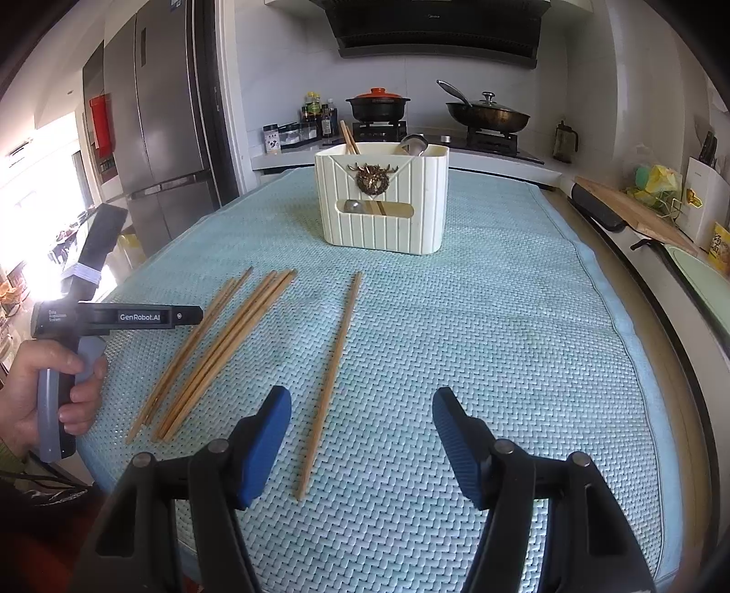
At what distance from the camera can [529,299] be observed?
0.267 metres

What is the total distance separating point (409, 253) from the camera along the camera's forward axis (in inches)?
13.41

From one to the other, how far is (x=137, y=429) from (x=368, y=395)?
19.9 centimetres

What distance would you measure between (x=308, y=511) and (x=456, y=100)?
1440 millimetres

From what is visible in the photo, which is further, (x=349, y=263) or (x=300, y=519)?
(x=349, y=263)

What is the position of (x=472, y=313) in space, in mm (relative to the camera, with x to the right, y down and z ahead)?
(108, -2, 255)

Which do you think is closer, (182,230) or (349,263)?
(349,263)

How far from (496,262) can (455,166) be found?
516 millimetres

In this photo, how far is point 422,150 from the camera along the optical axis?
349 millimetres

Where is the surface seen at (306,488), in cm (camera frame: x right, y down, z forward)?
(-3.3, 10.5, 14.5)

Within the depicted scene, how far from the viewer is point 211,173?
85.0 centimetres

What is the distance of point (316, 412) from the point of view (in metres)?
0.187

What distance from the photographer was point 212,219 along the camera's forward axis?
1.716ft

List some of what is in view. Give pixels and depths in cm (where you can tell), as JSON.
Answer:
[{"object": "fridge", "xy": [160, 128], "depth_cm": 75.3}, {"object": "cutting board", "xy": [634, 215]}, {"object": "lone chopstick", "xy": [331, 379], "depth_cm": 20.6}, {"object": "pot", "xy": [378, 104], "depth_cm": 80.8}, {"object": "wok", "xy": [487, 117], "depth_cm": 68.3}]

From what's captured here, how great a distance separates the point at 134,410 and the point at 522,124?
1.198 meters

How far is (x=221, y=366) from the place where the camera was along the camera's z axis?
8.66 inches

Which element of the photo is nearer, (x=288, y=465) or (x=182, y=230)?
(x=288, y=465)

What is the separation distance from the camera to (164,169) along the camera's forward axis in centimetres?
89.0
